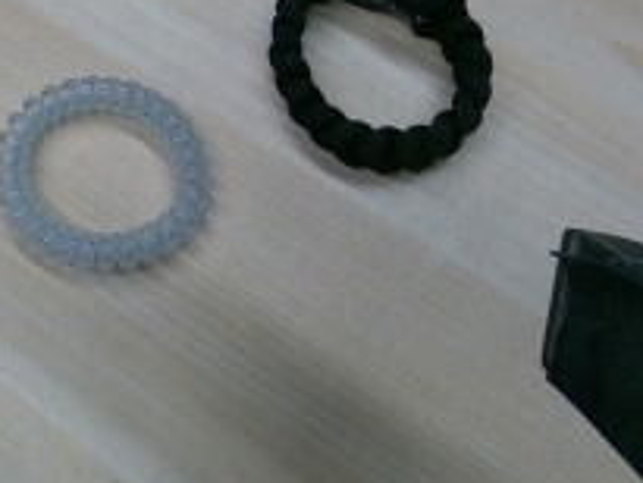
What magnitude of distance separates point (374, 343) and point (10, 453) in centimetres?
8.3

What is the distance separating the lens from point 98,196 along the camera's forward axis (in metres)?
0.157

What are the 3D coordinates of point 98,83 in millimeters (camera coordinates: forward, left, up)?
(159, 55, 39)

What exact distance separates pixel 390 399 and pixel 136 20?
11.2 centimetres

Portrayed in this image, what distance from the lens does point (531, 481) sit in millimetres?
150

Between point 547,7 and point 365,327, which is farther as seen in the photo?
point 547,7

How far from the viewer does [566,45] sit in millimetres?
178

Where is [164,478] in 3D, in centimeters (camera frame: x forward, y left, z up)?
(14.3, 3.4, -5.1)

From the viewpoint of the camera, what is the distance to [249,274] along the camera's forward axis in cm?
15.5

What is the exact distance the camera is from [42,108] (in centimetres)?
15.7

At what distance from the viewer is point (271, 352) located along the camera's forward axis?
15.1 centimetres

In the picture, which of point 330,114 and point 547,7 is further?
point 547,7

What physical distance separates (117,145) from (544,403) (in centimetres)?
11.2

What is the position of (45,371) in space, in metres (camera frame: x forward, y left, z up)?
(0.146, 0.062, -0.029)

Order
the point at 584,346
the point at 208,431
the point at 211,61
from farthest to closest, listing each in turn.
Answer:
the point at 211,61
the point at 208,431
the point at 584,346

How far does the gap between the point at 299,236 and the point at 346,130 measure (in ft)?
0.087

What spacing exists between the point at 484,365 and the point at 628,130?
0.067 m

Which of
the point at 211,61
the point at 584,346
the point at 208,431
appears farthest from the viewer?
the point at 211,61

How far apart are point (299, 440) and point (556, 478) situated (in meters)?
0.053

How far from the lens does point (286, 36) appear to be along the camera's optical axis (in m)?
0.160

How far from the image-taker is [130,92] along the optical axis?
160 millimetres

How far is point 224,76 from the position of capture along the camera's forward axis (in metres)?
0.167

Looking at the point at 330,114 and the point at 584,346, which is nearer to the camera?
the point at 584,346
